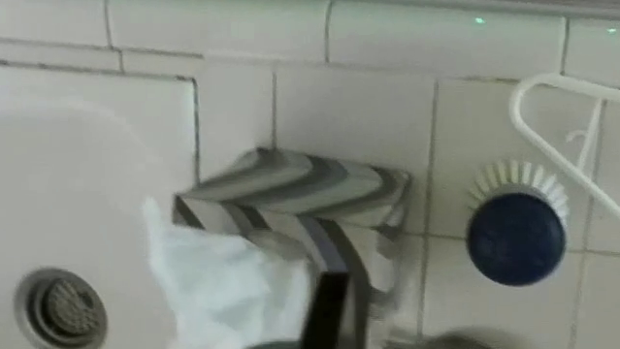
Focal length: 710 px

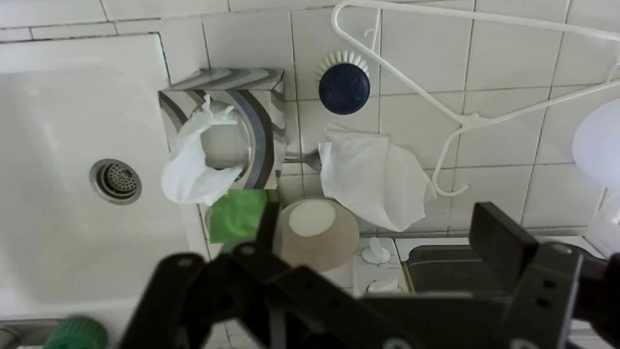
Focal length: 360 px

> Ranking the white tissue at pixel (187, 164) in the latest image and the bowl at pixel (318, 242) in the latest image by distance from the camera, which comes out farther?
The bowl
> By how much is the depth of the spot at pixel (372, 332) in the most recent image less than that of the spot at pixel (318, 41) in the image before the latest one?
0.416 m
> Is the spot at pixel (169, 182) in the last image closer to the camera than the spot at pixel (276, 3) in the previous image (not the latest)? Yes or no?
Yes
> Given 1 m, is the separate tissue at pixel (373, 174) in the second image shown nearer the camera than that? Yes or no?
Yes
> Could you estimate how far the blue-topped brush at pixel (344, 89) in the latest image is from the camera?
0.400 m
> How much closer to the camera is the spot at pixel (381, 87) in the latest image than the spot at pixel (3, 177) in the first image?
0.331 m
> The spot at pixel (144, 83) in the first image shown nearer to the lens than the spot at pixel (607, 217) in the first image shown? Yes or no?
No
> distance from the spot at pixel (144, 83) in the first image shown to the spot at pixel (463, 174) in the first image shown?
0.233 m
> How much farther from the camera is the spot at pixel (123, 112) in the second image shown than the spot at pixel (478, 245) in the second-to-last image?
0.272 m
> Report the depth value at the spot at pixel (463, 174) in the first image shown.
0.480 m
